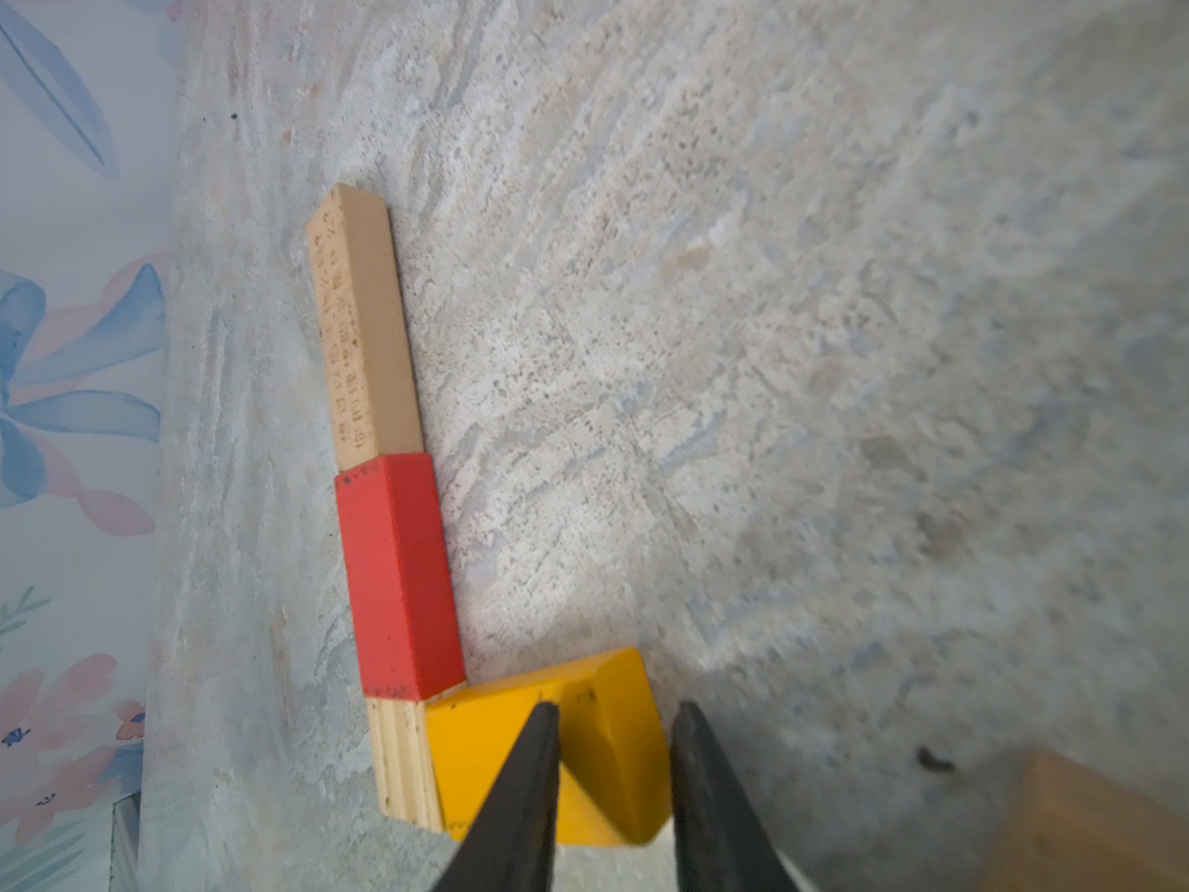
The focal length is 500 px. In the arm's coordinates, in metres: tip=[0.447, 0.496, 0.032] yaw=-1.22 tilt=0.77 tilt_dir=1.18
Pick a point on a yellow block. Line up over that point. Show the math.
Yellow block: pixel (481, 760)
Where the gripper would land: (624, 730)
Offset right in the picture ≈ -0.035 m
Offset up in the picture ≈ -0.015 m
Picture right, in the arm's axes = (cos(yaw), sin(yaw)) = (cos(-1.22), sin(-1.22)) = (0.344, -0.939)
Picture up, in the arm's axes = (-sin(yaw), cos(yaw)) = (0.939, 0.344)
Move = offset right × picture right + offset up × picture up = -0.035 × (0.344, -0.939) + (-0.015) × (0.939, 0.344) = (-0.026, 0.028) m
New position = tip + move = (0.447, 0.496) + (-0.026, 0.028) = (0.421, 0.524) m
Distance to move = √((-0.026)² + 0.028²) = 0.038 m
Lined up already (within 0.02 m)? 0.038 ≥ 0.02, so no
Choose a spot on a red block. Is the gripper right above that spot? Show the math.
Red block: pixel (398, 576)
Where the gripper would land: (624, 730)
Offset right in the picture ≈ -0.067 m
Offset up in the picture ≈ 0.019 m
Picture right, in the arm's axes = (cos(yaw), sin(yaw)) = (cos(-1.22), sin(-1.22)) = (0.344, -0.939)
Picture up, in the arm's axes = (-sin(yaw), cos(yaw)) = (0.939, 0.344)
Move = offset right × picture right + offset up × picture up = -0.067 × (0.344, -0.939) + 0.019 × (0.939, 0.344) = (-0.005, 0.069) m
New position = tip + move = (0.447, 0.496) + (-0.005, 0.069) = (0.442, 0.565) m
Distance to move = √((-0.005)² + 0.069²) = 0.069 m
Lined up (within 0.02 m)? 0.069 ≥ 0.02, so no
